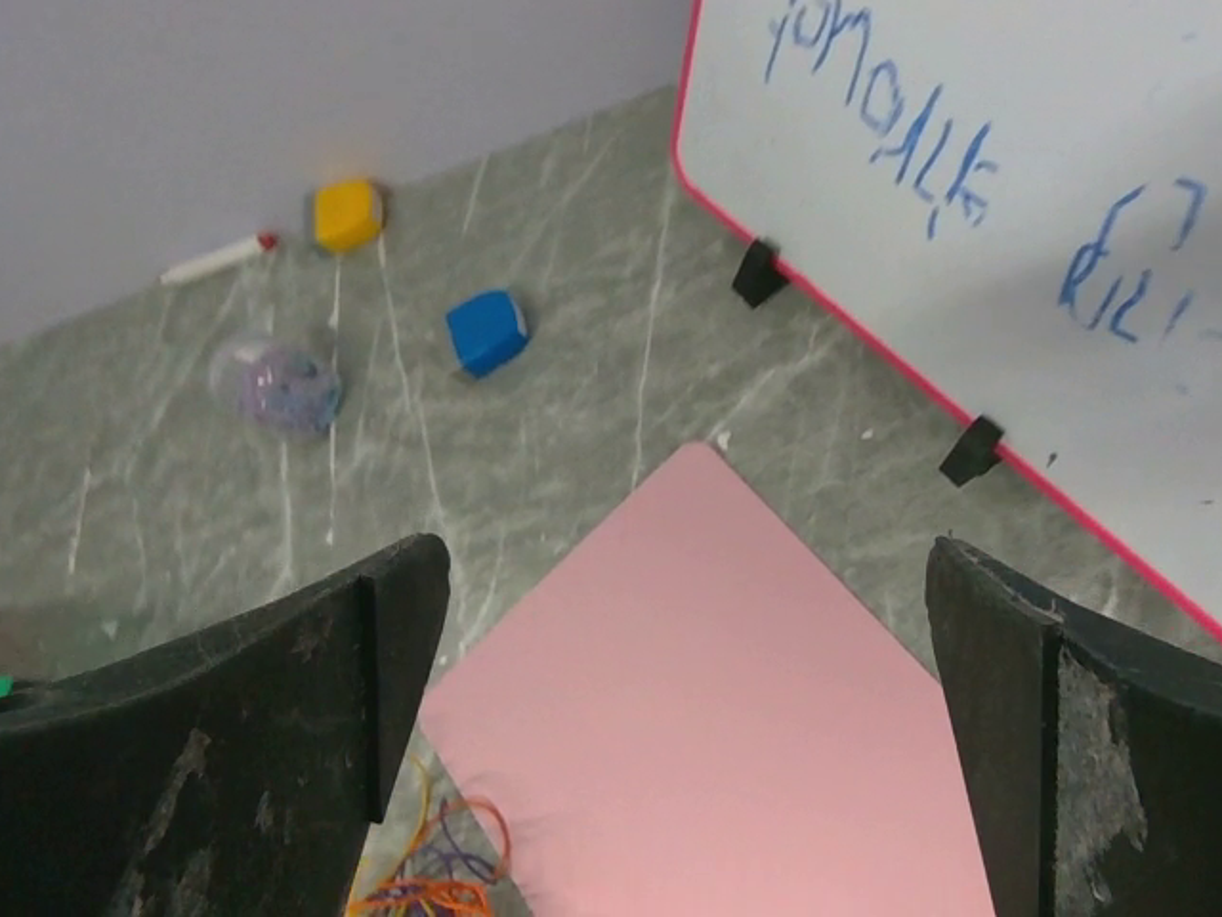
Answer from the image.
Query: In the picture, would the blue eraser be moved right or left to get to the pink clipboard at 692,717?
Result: right
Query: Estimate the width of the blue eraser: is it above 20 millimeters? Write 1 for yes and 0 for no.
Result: 1
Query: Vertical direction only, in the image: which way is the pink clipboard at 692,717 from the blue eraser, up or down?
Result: down
